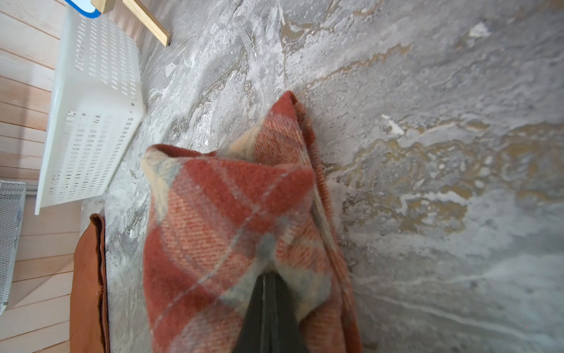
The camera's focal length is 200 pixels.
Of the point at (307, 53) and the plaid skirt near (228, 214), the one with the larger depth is the point at (307, 53).
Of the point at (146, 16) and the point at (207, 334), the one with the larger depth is the point at (146, 16).
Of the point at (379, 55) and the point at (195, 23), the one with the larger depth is the point at (195, 23).
